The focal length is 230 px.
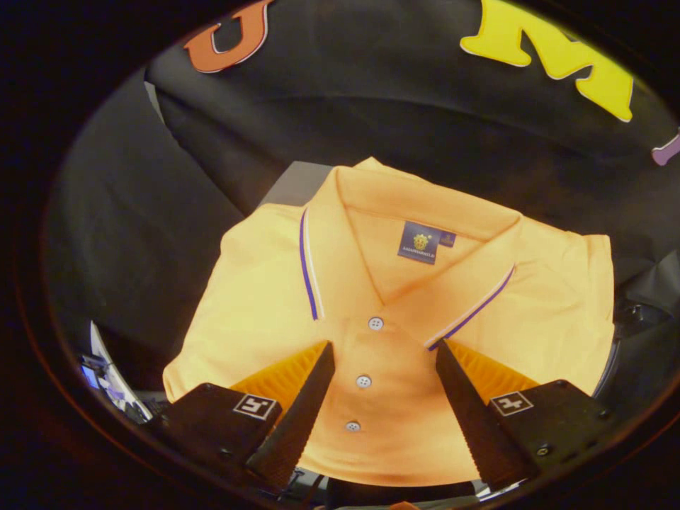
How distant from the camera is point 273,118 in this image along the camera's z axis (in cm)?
50.4

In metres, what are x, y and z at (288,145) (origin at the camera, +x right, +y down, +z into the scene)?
(-0.174, -0.380, 0.613)

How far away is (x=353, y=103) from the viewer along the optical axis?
0.406 m

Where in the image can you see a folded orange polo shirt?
(392, 312)

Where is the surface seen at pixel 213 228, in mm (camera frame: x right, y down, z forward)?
(-580, -136, 909)

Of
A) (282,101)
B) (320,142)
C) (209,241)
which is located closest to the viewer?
(282,101)

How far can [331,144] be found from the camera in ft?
1.859

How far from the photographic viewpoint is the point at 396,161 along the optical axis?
0.552 m

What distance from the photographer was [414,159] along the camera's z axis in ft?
1.708

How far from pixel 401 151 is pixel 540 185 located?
0.400 meters

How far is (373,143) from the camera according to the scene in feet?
1.704

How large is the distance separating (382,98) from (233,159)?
58.8cm

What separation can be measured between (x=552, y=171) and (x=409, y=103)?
412mm

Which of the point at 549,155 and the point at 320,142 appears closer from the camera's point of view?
the point at 549,155

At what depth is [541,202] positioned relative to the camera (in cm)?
45.3

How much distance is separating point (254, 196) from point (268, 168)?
0.225m

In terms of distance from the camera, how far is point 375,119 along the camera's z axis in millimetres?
438
